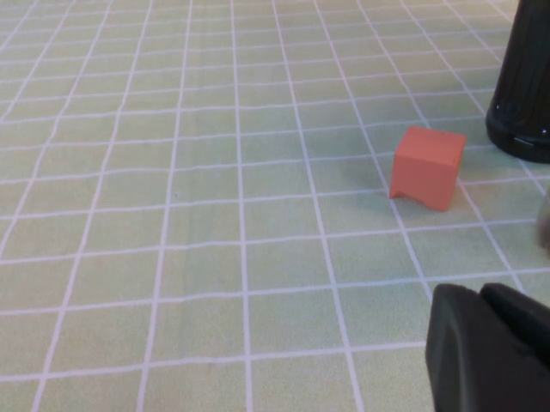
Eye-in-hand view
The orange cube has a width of 1.4 in.
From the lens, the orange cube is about 12.0 in away.
